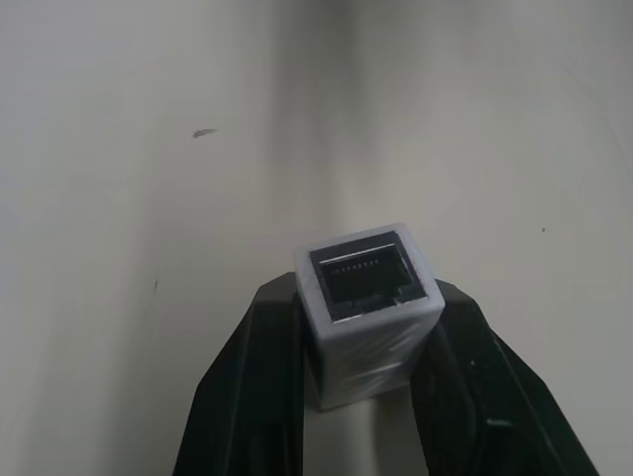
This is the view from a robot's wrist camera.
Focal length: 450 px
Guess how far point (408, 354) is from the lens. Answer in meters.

approximately 0.079 meters

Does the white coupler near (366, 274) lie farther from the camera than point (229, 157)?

no

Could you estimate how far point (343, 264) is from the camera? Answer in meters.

approximately 0.077 meters

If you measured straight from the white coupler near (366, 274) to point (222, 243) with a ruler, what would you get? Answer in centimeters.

approximately 4.8 centimeters

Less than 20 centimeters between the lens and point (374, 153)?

yes

